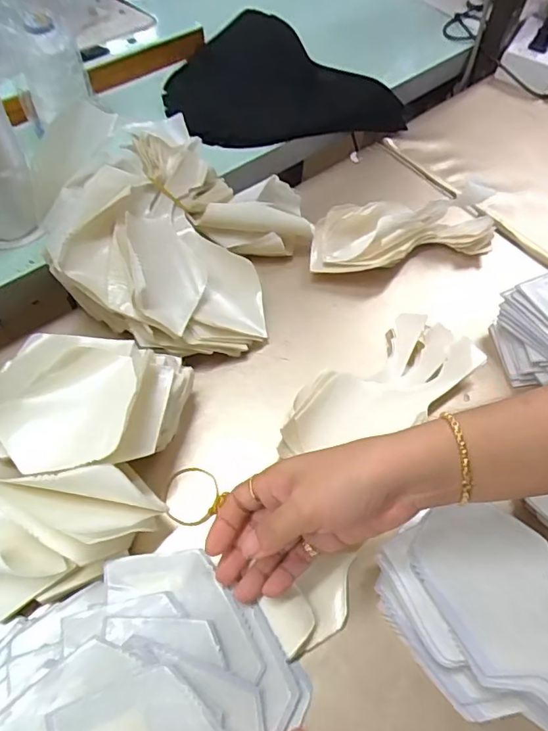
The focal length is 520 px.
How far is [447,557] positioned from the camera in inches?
14.18

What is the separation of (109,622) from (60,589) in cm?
5.5

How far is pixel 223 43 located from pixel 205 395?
1.631ft

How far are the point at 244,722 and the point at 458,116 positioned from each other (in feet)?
2.242

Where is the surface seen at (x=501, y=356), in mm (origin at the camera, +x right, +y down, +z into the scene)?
(213, -8, 490)

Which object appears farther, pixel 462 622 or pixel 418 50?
pixel 418 50

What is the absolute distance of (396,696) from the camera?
13.78 inches

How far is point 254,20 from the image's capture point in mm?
692

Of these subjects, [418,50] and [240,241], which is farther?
[418,50]

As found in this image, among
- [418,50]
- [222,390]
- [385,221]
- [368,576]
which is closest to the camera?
[368,576]

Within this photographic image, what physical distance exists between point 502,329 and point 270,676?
35.0 centimetres

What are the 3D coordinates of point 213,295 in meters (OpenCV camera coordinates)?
(-0.052, -0.060, 0.450)

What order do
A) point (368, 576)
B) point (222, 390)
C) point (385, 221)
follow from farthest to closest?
point (385, 221) → point (222, 390) → point (368, 576)

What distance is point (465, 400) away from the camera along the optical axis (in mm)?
461

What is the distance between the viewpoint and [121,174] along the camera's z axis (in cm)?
46.1

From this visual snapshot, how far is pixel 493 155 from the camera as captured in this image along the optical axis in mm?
637

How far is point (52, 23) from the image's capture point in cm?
47.3

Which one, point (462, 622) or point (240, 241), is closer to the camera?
point (462, 622)

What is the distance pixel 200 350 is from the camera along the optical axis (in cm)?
44.6

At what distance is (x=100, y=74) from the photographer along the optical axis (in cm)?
58.5

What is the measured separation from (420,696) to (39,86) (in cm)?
61.5

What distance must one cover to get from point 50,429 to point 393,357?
293 mm

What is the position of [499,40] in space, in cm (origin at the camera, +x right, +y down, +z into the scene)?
(30.2, -43.6, 70.2)
